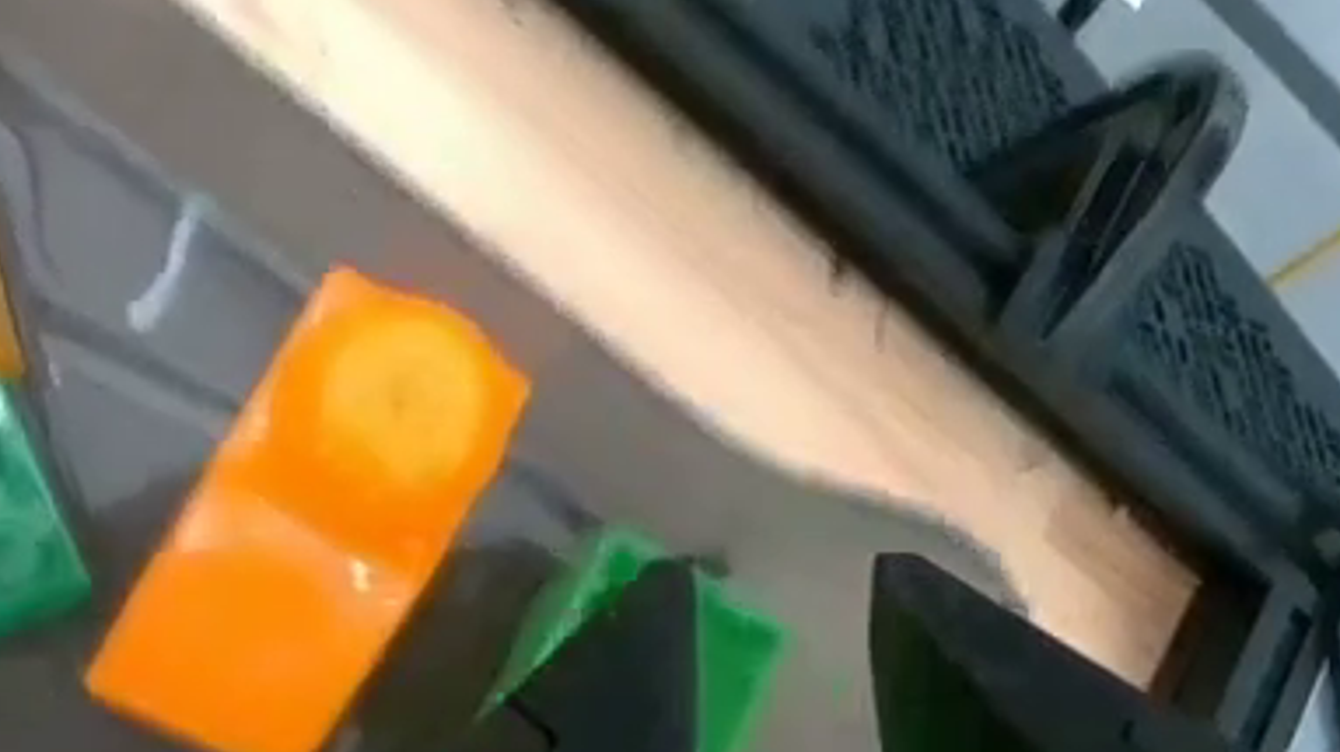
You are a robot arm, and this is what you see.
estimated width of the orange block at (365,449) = 3 cm
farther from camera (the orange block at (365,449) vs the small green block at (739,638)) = the small green block
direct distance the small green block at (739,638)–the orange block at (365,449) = 6 cm
